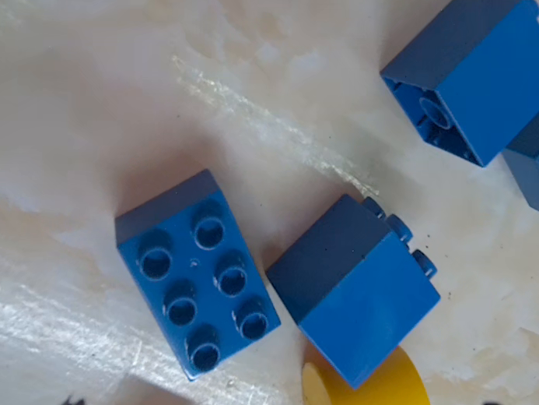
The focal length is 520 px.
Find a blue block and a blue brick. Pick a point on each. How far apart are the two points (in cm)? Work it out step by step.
Blue block: pixel (475, 75), depth ≈ 15.0 cm
Blue brick: pixel (351, 283), depth ≈ 15.2 cm
Difference in the image plane ≈ 6.7 cm
Depth difference = 15.2 − 15.0 = 0.2 cm
Total distance = √(difference in the image plane² + depth difference²) = √(6.7² + 0.2²) = 6.7 cm
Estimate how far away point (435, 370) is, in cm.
21.0
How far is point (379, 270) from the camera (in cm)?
15.4
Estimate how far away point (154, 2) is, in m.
0.15
